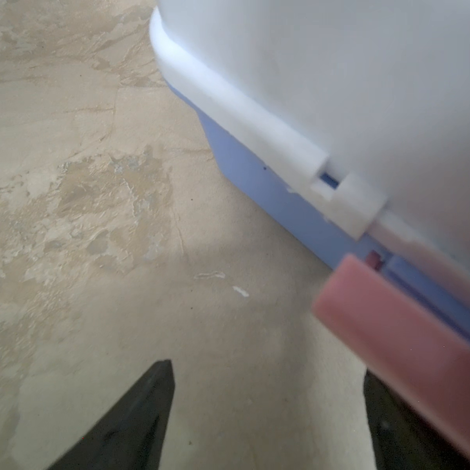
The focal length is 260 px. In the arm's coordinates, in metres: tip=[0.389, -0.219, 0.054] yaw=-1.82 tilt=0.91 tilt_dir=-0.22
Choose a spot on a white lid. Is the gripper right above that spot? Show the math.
White lid: at (434, 81)
Spot straight below the gripper: (269, 374)
Error right in the picture ~ 0.034 m
Error up in the picture ~ 0.047 m
Picture right, in the arm's axes = (cos(yaw), sin(yaw)) = (cos(-1.82), sin(-1.82)) = (-0.247, -0.969)
Picture up, in the arm's axes = (-sin(yaw), cos(yaw)) = (0.969, -0.247)
Move = error right * picture right + error up * picture up = 0.034 * (-0.247, -0.969) + 0.047 * (0.969, -0.247) = (0.037, -0.045) m
Goal = tip + move = (0.389, -0.219) + (0.037, -0.045) = (0.426, -0.264) m
Length of the move = sqrt(0.037**2 + (-0.045)**2) = 0.058 m
Lined up (within 0.02 m)? 0.058 >= 0.02, so no
